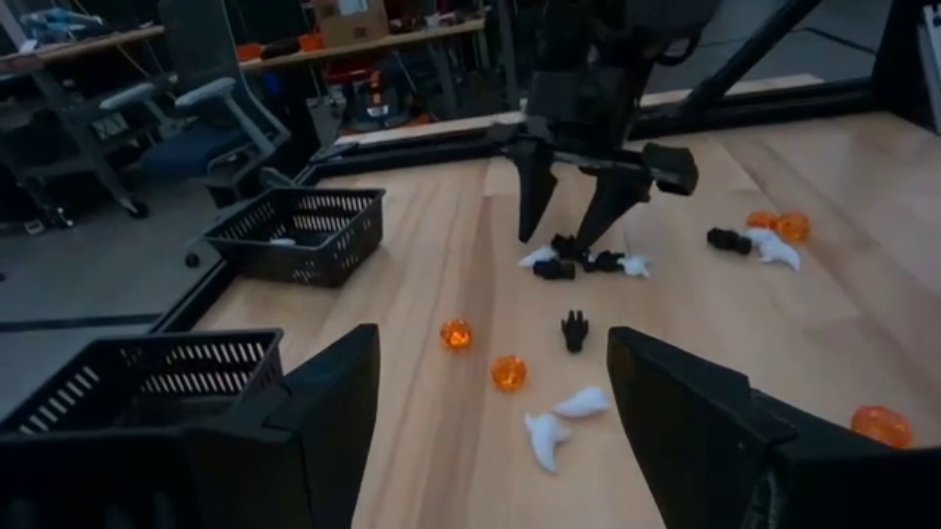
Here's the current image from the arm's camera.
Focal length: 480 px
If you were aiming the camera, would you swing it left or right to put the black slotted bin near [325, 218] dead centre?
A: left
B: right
A
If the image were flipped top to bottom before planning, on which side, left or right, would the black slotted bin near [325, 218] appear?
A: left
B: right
A
